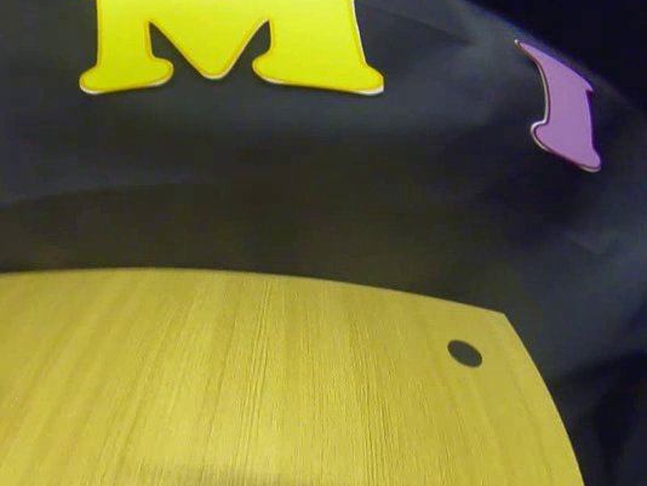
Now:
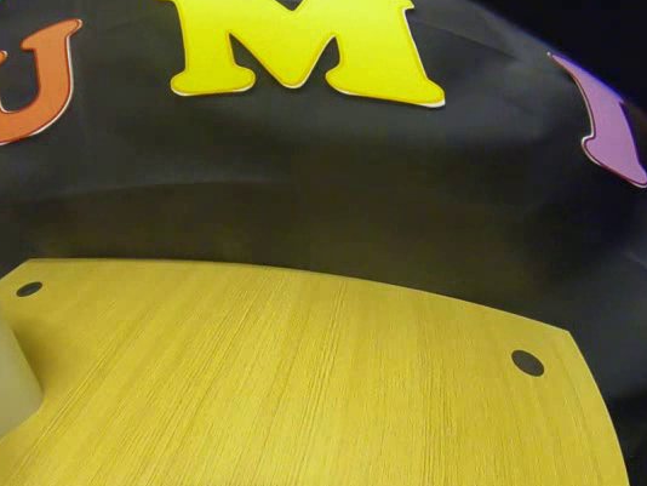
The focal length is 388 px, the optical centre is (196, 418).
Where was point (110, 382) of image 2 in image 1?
[32, 417]
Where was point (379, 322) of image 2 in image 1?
[308, 324]
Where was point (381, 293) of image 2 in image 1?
[307, 291]
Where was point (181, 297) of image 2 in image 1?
[96, 311]
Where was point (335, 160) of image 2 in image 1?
[256, 153]
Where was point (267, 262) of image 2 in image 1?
[184, 264]
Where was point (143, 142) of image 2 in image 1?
[48, 145]
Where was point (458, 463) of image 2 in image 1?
[403, 473]
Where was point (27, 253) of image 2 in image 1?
out of view
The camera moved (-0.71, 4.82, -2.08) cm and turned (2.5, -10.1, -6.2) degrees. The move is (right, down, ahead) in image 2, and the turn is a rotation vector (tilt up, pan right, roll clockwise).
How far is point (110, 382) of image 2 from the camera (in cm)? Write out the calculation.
In image 1: (32, 417)
Lens distortion: too large to triangulate
Depth ≈ 44.0 cm
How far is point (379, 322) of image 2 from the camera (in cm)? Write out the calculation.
In image 1: (308, 324)
Lens distortion: too large to triangulate
Depth ≈ 46.3 cm
